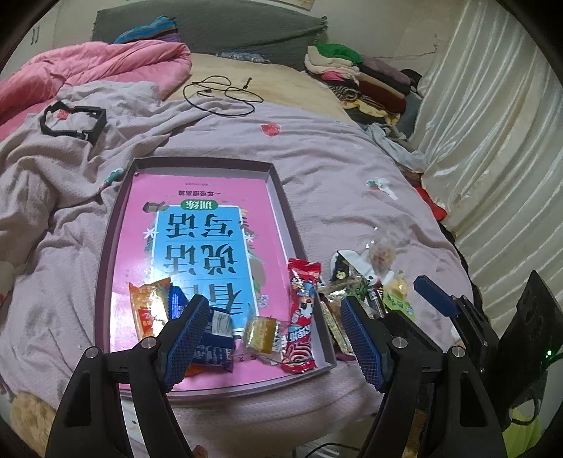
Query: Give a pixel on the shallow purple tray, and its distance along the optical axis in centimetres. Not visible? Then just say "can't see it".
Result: (282, 197), 31 cm
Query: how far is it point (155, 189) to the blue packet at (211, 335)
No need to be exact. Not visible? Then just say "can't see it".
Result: 22 cm
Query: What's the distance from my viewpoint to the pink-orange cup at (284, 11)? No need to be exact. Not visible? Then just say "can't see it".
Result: can't see it
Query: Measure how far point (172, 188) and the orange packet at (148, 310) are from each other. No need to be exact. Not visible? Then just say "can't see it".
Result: 18 cm
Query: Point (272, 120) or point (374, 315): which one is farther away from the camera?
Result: point (272, 120)
